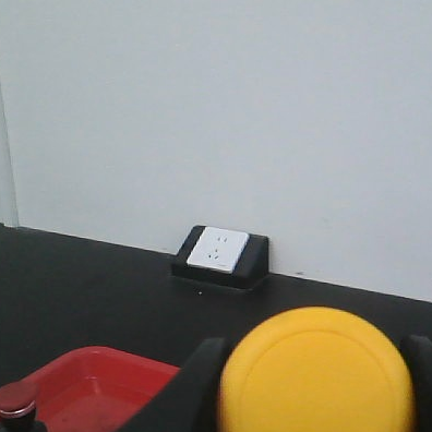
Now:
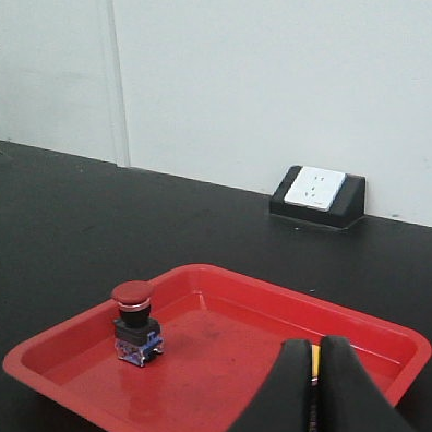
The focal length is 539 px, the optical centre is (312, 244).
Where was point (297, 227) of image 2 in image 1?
[200, 291]
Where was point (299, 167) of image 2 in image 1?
[202, 227]
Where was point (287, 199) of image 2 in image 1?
[189, 261]
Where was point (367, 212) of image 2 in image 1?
[271, 270]
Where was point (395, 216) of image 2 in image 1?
[299, 274]
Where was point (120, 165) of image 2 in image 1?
[7, 225]
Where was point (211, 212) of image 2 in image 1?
[108, 277]
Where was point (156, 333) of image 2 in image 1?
out of view
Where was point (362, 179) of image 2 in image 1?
[266, 239]
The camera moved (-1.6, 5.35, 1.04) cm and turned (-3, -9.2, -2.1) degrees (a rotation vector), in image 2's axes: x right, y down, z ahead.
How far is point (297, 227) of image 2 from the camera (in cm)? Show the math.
Match in image 1: (200, 291)
Lens distortion: small
Corrected for the turn = (200, 291) rotated by (3, 9.2, 2.1) degrees = (287, 259)
Parallax in y = 259 - 227 = 32 px
Pixels from centre = 259 - 244 = 15 px
Depth = (focal length × move down - pixels from centre × move ahead) / parallax = (539 × 5.35 - 15 × 1.04) / 32 = (2883.65 - 15.6) / 32 = 2868.05 / 32 = 89.6 cm
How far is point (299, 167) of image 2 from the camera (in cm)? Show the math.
Match in image 1: (202, 227)
Lens distortion: small
Corrected for the turn = (202, 227) rotated by (3, 9.2, 2.1) degrees = (291, 197)
Parallax in y = 197 - 167 = 30 px
Pixels from centre = 197 - 244 = -47 px
Depth = (focal length × move down - pixels from centre × move ahead) / parallax = (539 × 5.35 - (-47) × 1.04) / 30 = (2883.65 - (-48.88)) / 30 = 2932.53 / 30 = 97.8 cm
